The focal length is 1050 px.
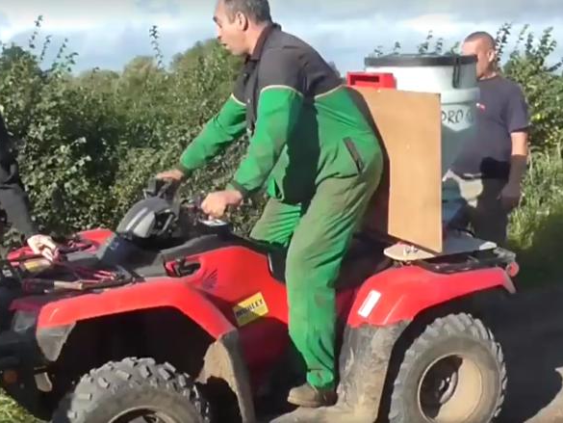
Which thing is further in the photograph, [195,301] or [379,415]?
[379,415]

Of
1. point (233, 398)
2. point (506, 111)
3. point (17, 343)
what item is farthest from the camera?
point (506, 111)

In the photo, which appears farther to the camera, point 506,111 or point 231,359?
point 506,111

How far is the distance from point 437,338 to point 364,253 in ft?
1.79

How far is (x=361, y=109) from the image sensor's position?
499 cm

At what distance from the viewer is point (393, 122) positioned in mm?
4940

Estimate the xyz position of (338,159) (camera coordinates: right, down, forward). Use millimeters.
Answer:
(258, -237, 4784)

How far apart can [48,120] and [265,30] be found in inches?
95.7

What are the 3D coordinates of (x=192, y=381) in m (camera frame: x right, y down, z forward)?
(-0.38, 0.73, 4.52)

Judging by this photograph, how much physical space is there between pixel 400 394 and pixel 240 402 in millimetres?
883

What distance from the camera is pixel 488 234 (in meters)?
7.01

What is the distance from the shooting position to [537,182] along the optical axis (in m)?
10.2

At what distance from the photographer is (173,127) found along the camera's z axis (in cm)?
767

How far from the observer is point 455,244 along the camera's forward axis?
539cm

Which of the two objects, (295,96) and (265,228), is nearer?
(295,96)

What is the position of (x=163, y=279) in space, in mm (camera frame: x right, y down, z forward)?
(-497, 287, 4393)

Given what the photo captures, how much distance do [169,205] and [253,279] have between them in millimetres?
517

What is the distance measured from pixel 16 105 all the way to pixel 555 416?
3.79 meters

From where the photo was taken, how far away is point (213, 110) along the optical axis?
789cm

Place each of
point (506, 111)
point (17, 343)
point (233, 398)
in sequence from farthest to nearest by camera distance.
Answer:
point (506, 111) → point (233, 398) → point (17, 343)

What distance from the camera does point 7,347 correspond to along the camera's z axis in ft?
13.5

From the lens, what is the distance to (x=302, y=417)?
4.99 meters

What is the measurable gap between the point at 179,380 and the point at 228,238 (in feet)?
2.45
